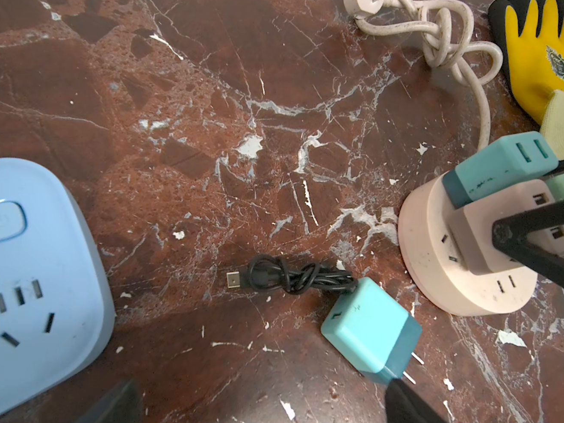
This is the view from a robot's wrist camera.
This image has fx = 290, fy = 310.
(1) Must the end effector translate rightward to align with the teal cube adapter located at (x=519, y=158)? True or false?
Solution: True
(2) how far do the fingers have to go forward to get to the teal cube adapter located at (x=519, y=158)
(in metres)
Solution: Roughly 0.103 metres ahead of the tips.
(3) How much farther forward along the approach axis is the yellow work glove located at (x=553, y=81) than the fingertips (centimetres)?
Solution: It's 26.6 centimetres.
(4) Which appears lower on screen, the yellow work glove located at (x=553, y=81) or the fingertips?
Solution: In the photo, the fingertips appear lower than the yellow work glove located at (x=553, y=81).
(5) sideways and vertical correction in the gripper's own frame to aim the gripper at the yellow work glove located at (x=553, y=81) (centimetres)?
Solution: The in-plane displacement from the gripper axis to the yellow work glove located at (x=553, y=81) amounts to 30.0 centimetres right and 8.5 centimetres up.
